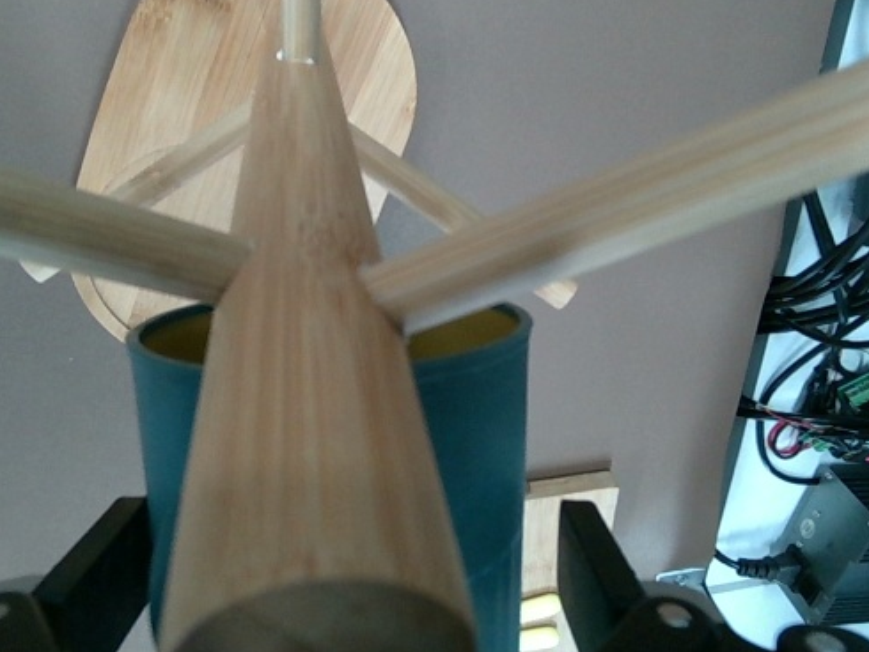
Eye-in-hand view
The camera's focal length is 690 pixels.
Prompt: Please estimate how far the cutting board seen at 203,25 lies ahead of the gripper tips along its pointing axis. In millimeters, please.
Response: Around 136 millimeters

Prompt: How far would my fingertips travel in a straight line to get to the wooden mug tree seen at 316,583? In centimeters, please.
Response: Around 12.4 centimeters

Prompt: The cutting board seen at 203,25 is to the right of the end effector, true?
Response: Nope

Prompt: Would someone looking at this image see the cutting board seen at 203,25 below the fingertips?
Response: Nope

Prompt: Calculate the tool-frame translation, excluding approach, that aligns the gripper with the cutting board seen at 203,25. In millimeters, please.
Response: Left: 72 millimeters, then up: 157 millimeters

